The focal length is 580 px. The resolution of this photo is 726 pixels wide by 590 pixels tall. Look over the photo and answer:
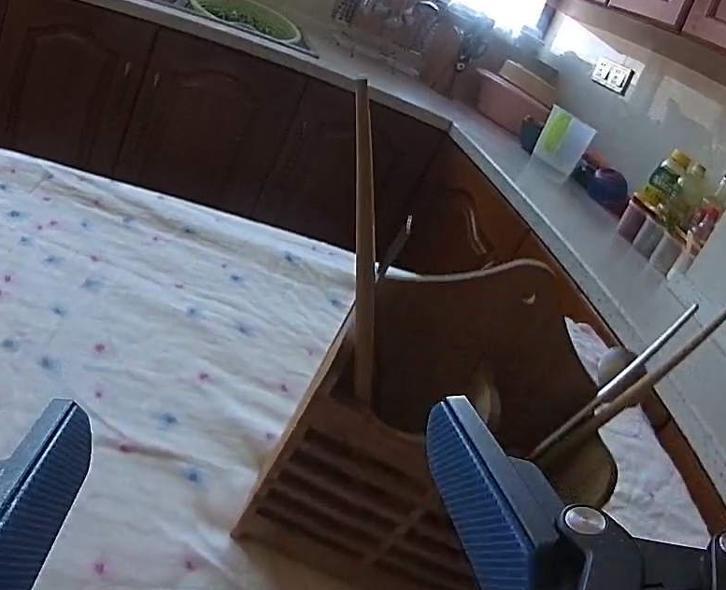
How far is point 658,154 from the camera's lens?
138.3 centimetres

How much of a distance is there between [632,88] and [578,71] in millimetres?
311

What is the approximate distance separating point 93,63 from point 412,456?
119.2cm

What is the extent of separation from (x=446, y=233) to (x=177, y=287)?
0.891 metres

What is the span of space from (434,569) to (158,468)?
0.159m

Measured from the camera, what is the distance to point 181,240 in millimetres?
485

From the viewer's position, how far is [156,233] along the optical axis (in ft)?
1.553

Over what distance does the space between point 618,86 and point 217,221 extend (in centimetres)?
152.5

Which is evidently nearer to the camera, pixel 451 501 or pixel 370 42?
pixel 451 501

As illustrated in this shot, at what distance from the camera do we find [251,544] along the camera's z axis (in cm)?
28.5

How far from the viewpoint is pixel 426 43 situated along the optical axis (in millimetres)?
1607

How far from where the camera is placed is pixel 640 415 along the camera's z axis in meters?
0.641

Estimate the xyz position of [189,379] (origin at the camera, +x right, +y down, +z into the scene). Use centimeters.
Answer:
(-11.1, 5.6, 36.1)

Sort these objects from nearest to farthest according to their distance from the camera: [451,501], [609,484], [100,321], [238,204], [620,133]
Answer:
[451,501] < [609,484] < [100,321] < [238,204] < [620,133]

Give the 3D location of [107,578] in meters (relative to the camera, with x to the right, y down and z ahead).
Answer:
(-0.112, 0.136, 0.227)

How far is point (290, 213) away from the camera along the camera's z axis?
1413 millimetres

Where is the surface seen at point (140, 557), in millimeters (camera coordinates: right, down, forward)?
(-102, 130, 245)

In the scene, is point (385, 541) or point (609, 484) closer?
point (609, 484)

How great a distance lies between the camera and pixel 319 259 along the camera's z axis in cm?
56.4

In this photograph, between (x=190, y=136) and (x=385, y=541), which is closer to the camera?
(x=385, y=541)

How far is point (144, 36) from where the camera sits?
1.087 metres

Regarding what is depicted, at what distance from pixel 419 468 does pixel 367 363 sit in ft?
0.176

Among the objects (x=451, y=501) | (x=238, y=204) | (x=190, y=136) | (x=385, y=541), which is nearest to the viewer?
(x=451, y=501)
